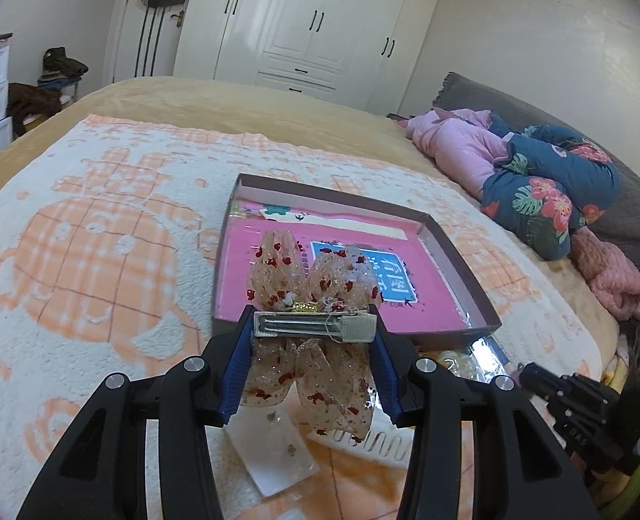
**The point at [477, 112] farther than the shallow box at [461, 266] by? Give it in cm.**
The camera's distance to the point at [477, 112] is greater than its distance to the shallow box at [461, 266] by 104.4 centimeters.

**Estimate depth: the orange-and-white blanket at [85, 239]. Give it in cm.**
The orange-and-white blanket at [85, 239] is at a depth of 20.6 centimeters.

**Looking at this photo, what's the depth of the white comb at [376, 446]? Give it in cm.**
From the lens, the white comb at [376, 446] is about 13.2 centimeters away.

